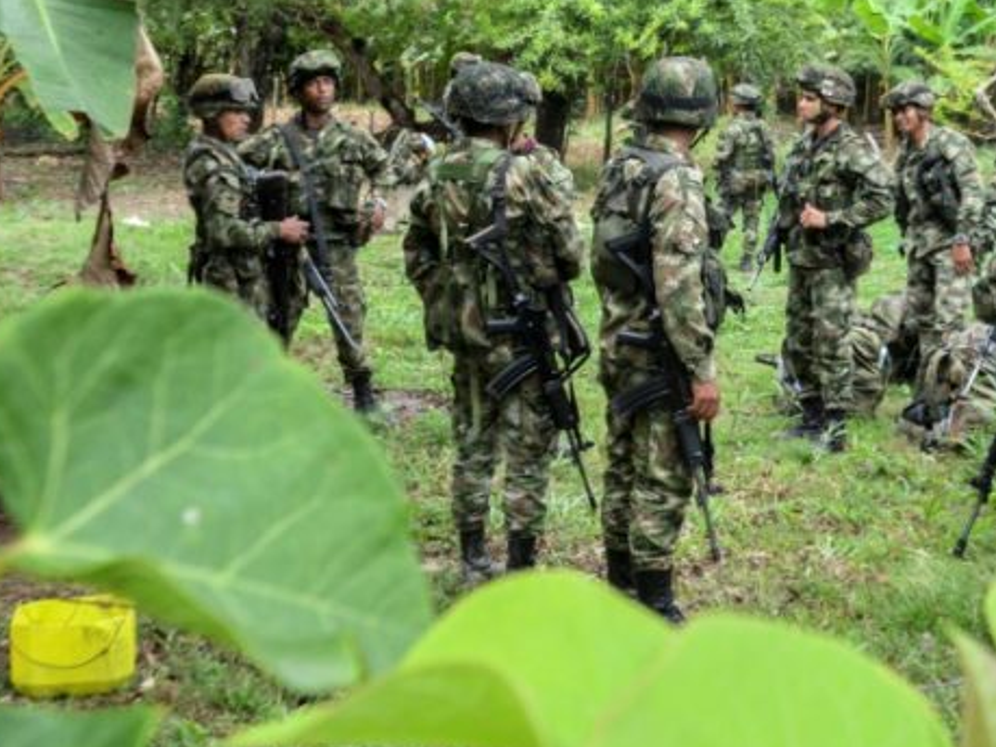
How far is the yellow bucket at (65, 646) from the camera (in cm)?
344.9
